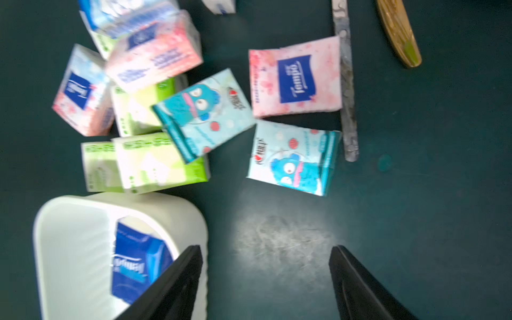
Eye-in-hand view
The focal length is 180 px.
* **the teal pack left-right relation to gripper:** right
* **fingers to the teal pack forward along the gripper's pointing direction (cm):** 8
